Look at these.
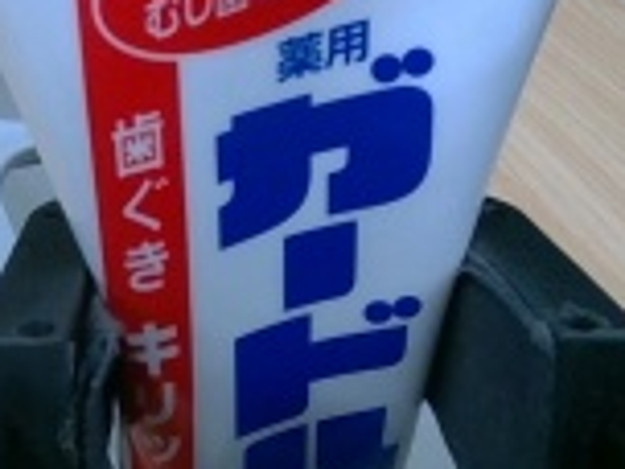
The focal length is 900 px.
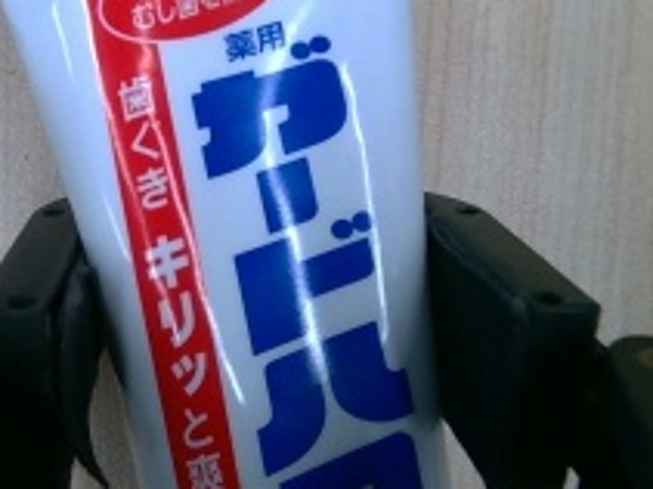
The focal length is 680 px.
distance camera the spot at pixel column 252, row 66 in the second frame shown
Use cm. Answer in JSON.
{"estimate_cm": 7}
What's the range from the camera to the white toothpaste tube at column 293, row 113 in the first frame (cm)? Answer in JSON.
{"estimate_cm": 6}
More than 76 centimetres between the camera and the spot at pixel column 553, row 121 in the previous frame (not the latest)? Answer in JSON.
{"estimate": false}
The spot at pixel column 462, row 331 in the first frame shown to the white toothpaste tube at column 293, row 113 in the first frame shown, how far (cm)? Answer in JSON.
{"estimate_cm": 3}
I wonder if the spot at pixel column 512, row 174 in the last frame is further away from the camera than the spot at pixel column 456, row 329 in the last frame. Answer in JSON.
{"estimate": true}
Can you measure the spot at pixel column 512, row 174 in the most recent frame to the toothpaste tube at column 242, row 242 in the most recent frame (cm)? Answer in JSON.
{"estimate_cm": 6}
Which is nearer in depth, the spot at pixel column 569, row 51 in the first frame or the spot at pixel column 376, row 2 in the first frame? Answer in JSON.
{"estimate": "spot at pixel column 376, row 2 in the first frame"}
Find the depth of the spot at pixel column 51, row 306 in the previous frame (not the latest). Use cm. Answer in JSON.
{"estimate_cm": 7}
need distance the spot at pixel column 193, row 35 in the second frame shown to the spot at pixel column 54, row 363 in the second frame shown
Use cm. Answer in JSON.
{"estimate_cm": 4}
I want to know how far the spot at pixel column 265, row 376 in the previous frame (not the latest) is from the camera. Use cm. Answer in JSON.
{"estimate_cm": 8}
